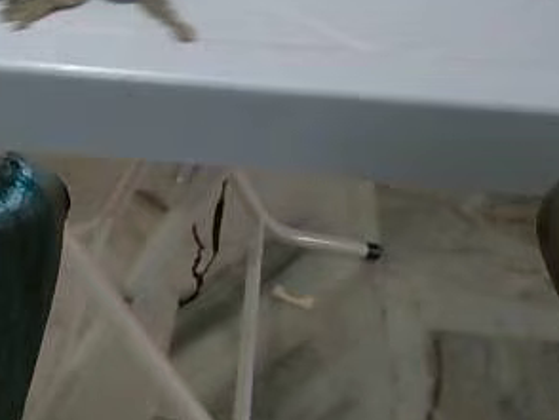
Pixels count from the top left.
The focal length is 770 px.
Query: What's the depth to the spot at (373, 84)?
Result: 29.4 cm
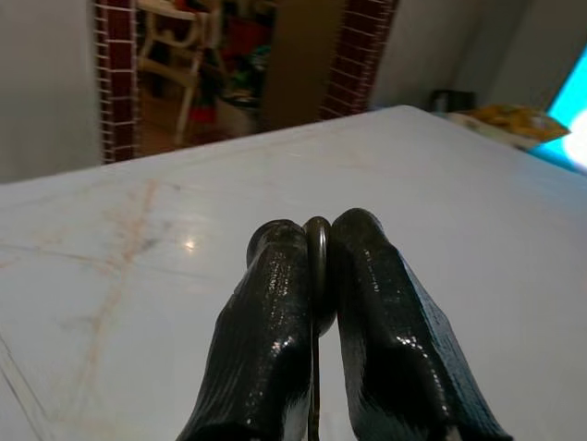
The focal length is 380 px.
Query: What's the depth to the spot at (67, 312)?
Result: 18.8 cm
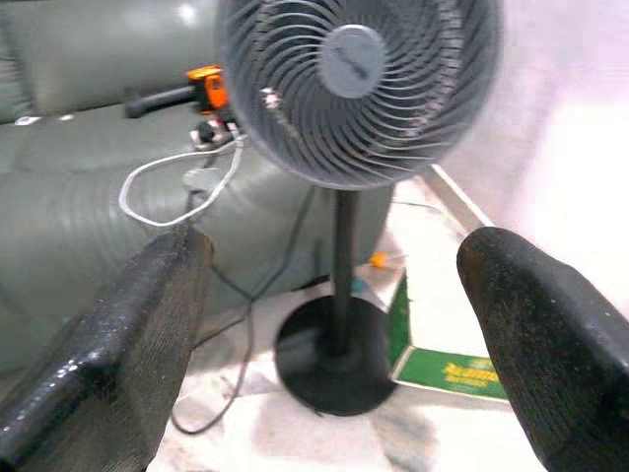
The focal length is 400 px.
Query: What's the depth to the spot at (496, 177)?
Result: 99.0 cm
